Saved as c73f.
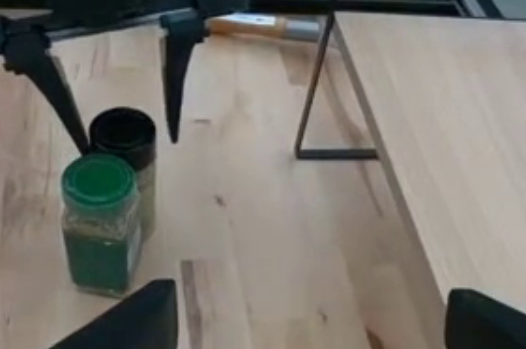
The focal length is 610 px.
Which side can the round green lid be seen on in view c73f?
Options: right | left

left

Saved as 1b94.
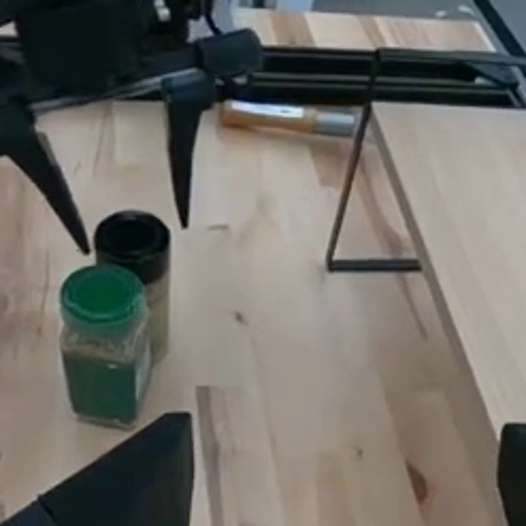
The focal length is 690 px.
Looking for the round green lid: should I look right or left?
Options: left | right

left

